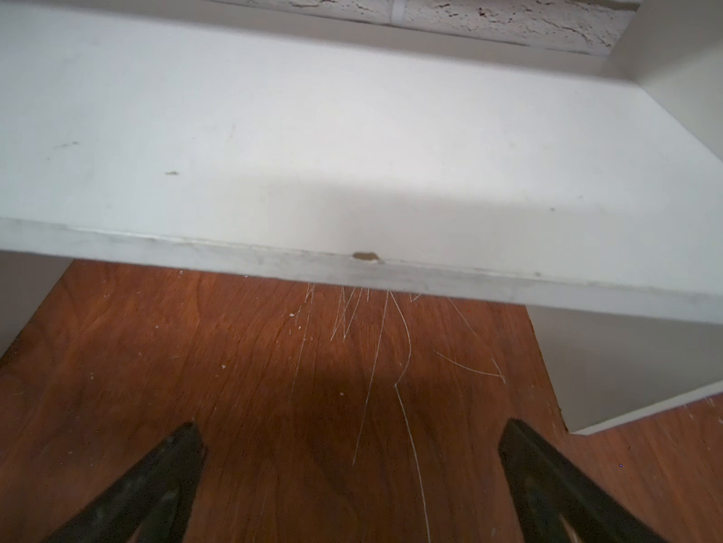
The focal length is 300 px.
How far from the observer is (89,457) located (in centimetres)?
13.7

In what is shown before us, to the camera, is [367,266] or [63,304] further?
[63,304]

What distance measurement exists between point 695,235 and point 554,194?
0.126ft

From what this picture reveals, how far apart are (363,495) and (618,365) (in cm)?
13.3

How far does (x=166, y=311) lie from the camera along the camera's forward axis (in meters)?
0.181

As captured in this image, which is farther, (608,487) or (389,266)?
(608,487)

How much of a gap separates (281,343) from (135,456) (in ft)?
0.262

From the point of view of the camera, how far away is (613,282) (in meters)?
0.072

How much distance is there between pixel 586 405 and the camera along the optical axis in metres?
0.161

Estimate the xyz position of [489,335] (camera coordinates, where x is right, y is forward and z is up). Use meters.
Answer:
(0.082, 0.199, -0.038)

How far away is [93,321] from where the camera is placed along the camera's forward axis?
6.77 inches

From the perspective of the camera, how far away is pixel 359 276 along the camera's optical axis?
6.9 cm

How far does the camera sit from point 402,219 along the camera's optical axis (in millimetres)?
76

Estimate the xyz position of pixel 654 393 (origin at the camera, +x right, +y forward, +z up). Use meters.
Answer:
(0.122, 0.129, -0.047)

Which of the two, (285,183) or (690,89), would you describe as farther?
(690,89)

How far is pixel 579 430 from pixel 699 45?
17.0 cm

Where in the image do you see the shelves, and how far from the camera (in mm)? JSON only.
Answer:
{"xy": [311, 155], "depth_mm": 87}

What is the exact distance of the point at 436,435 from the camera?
0.527ft
